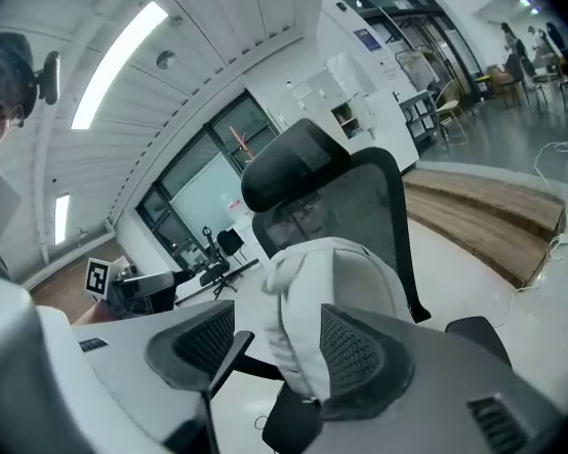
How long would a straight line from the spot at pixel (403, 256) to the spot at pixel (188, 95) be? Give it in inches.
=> About 109.0 inches
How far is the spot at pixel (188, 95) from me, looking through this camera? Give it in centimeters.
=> About 153.7 centimeters
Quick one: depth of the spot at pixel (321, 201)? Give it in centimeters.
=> About 43.2 centimeters
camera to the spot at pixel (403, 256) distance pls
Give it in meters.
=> About 0.346 meters
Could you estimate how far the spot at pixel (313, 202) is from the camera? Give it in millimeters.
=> About 448 millimeters
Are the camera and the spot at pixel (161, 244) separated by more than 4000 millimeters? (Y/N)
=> N
